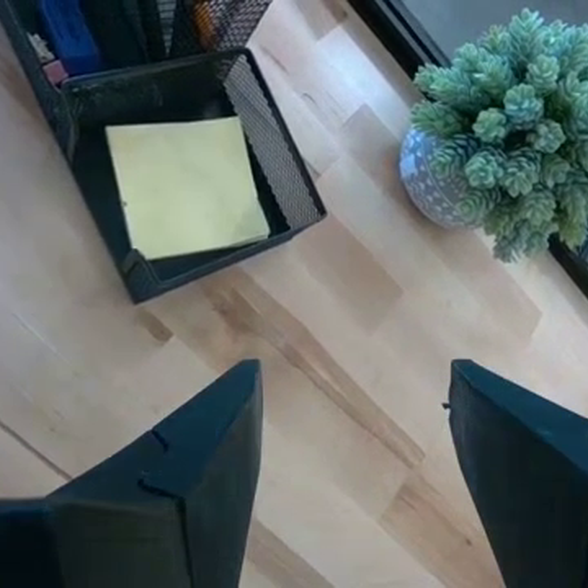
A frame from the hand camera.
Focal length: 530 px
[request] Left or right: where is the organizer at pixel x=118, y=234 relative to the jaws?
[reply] Left.
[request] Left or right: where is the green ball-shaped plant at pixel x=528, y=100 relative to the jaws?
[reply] Right.
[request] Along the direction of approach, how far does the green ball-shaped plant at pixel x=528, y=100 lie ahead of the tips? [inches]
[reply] 8.0 inches.
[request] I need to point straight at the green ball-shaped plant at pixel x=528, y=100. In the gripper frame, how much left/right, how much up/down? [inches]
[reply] 4.0 inches to the right, 2.1 inches up.
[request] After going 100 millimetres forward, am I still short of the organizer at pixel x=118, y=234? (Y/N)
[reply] Y.
